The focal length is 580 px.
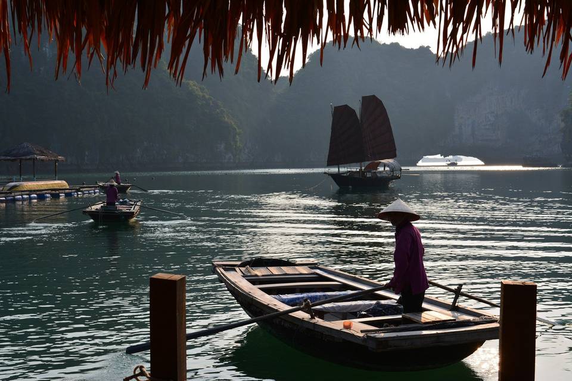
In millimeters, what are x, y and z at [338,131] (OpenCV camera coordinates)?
(5272, -5934, 58250)

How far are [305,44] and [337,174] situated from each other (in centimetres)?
5749

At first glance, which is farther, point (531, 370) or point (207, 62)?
point (531, 370)

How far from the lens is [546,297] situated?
490 inches

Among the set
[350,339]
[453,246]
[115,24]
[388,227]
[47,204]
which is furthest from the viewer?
[47,204]

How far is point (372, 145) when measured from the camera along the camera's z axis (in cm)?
5956

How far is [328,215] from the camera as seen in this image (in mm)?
33250

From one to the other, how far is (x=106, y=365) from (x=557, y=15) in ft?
24.0

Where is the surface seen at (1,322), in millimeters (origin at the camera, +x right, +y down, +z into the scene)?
(-5151, 2389, 10430)

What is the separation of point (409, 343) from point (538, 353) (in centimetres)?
376

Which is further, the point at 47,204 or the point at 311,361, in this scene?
the point at 47,204

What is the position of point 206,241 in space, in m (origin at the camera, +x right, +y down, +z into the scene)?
(-3.01, 1.95, 21.77)

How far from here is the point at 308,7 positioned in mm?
3291

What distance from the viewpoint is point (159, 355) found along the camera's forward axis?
464 cm

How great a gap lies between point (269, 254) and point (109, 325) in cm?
940

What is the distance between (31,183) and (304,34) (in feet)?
150

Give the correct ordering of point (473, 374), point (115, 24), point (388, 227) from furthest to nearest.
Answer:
1. point (388, 227)
2. point (473, 374)
3. point (115, 24)

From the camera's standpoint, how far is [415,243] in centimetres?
689

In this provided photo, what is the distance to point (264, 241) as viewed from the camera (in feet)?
72.9

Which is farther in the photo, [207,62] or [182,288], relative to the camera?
[182,288]

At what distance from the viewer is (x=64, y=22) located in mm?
3266

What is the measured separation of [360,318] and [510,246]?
568 inches

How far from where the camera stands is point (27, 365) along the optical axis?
826 centimetres
